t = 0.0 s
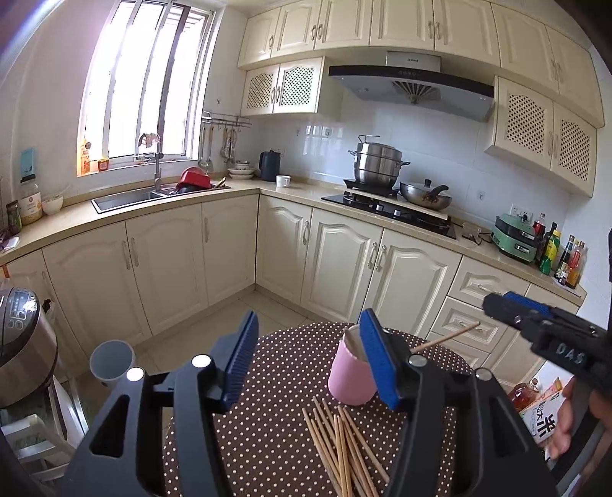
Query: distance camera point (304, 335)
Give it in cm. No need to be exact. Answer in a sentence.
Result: It's roughly 46 cm from the lens.
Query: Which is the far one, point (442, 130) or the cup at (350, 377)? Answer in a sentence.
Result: Point (442, 130) is further.
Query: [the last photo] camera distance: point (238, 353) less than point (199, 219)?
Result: yes
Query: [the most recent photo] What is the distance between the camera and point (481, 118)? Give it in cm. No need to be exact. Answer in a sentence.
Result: I'd say 99 cm.
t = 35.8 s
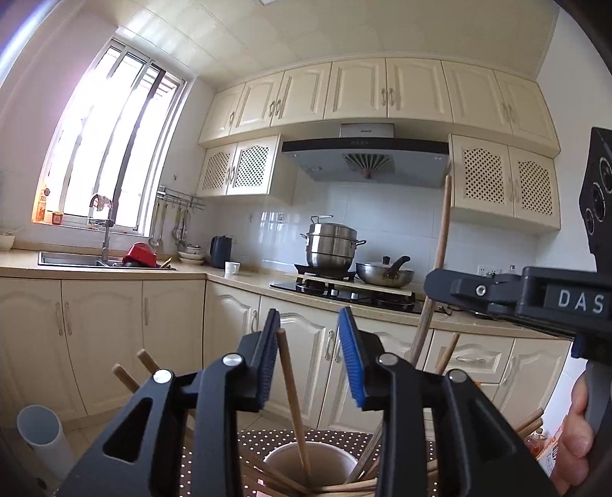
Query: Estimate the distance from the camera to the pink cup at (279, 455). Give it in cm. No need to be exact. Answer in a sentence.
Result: I'd estimate 14 cm.
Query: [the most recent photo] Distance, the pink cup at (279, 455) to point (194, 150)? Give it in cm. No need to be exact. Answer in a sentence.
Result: I'd say 208 cm.
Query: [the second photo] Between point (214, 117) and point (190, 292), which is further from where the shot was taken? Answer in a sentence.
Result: That would be point (214, 117).
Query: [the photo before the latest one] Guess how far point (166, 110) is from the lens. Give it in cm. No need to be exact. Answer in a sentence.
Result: Its depth is about 123 cm.
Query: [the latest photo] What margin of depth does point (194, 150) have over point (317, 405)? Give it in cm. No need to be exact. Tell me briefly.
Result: by 67 cm
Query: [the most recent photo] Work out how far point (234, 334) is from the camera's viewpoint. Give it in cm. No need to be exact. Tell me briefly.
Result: 122 cm.
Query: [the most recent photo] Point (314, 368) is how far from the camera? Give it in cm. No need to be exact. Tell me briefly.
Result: Depth: 103 cm.
